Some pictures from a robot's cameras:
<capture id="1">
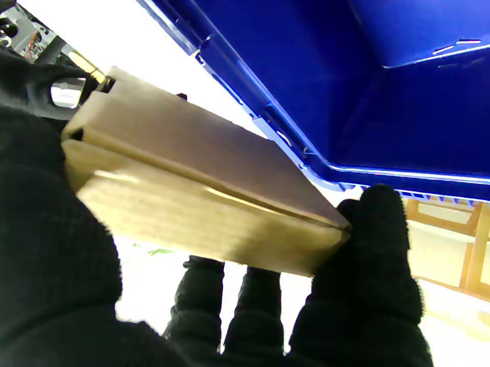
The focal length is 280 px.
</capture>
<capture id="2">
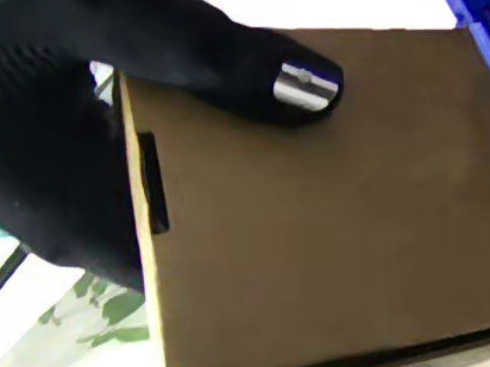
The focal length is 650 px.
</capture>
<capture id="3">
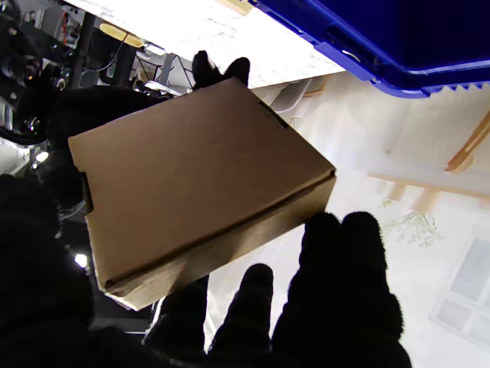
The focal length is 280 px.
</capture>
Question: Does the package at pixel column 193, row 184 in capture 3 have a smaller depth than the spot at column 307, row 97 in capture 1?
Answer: Yes.

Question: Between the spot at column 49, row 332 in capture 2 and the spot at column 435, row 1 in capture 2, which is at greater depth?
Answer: The spot at column 49, row 332 in capture 2.

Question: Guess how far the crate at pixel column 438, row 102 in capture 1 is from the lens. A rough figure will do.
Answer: 242 mm.

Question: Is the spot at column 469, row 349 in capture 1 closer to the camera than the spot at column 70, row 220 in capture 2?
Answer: No.

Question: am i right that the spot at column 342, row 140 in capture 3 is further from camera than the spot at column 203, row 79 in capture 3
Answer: Yes.

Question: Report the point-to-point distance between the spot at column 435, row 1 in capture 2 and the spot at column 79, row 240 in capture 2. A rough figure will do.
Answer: 405 mm.

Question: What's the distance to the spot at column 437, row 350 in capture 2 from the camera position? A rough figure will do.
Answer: 147 mm.

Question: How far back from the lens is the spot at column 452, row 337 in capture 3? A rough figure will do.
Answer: 427 mm.

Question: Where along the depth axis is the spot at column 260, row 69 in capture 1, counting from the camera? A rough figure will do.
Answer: 227 mm.

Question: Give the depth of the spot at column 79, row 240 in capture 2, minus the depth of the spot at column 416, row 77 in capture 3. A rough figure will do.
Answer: -85 mm.

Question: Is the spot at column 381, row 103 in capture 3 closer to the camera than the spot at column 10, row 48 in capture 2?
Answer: No.

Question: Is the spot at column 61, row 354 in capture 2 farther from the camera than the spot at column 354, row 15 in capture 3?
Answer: Yes.

